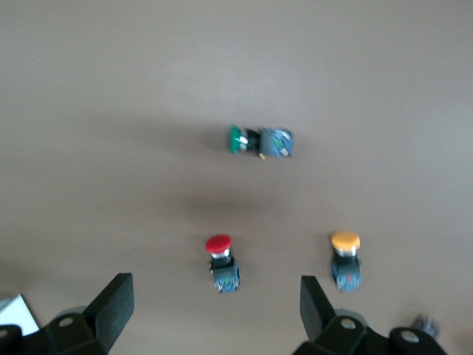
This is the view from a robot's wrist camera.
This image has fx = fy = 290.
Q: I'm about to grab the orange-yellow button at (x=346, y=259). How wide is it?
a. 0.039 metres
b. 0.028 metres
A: a
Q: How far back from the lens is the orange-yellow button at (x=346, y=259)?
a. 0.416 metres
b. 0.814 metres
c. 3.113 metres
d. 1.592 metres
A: a
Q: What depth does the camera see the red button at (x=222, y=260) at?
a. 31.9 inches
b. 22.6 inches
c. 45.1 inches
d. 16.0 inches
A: d
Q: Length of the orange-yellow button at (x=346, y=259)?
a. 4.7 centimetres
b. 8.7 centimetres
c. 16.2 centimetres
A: b
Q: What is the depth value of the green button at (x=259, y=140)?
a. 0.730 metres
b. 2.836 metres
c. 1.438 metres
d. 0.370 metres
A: d
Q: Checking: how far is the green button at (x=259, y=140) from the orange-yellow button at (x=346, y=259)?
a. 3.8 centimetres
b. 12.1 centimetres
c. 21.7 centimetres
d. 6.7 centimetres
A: c
